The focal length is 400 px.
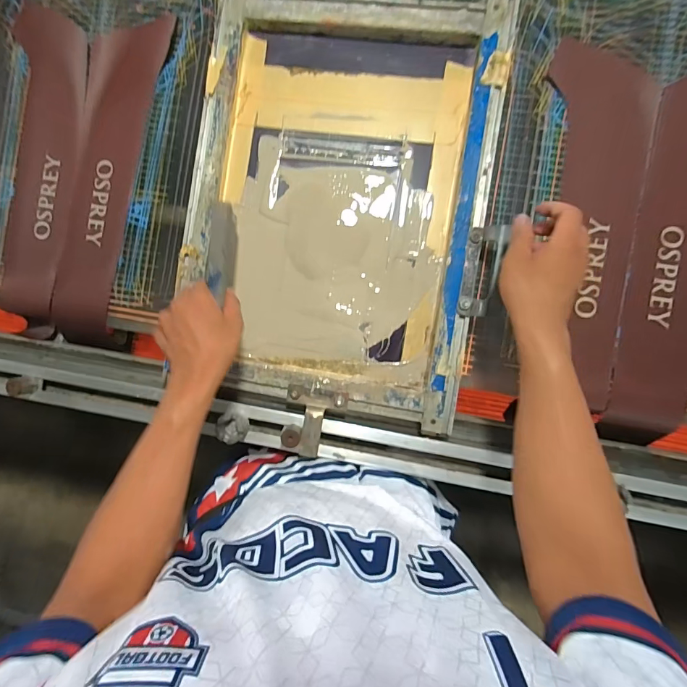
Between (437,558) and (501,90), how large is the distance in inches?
21.48

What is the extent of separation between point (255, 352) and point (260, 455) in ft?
0.493

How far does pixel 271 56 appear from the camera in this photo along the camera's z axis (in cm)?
55.4

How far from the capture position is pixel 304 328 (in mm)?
564

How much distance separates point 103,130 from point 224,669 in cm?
66.9

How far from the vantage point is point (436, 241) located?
0.551m

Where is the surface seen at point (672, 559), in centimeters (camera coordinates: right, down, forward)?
(115.0, 76.1, 158.8)

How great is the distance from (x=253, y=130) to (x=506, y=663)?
2.035ft

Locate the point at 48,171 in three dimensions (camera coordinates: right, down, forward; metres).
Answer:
(-0.455, -0.265, 0.566)

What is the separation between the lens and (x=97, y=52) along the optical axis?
55.2 cm

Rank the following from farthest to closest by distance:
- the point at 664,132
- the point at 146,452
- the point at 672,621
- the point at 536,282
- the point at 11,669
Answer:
1. the point at 672,621
2. the point at 664,132
3. the point at 536,282
4. the point at 146,452
5. the point at 11,669

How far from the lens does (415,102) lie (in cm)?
55.0

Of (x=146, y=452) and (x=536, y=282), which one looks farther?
(x=536, y=282)

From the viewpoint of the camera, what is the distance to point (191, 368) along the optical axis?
15.81 inches

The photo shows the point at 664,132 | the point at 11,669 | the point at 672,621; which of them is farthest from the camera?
the point at 672,621

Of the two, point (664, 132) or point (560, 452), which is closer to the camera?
point (560, 452)

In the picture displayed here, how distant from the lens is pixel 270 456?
22.37 inches

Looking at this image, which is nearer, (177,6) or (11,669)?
(11,669)

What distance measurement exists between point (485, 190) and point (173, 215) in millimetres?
433

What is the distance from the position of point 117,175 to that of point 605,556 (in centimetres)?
72.1

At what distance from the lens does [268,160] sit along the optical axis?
0.555 metres

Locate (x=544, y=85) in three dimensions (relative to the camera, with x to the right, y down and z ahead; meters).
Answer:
(0.263, -0.345, 0.547)

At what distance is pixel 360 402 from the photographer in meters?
0.540
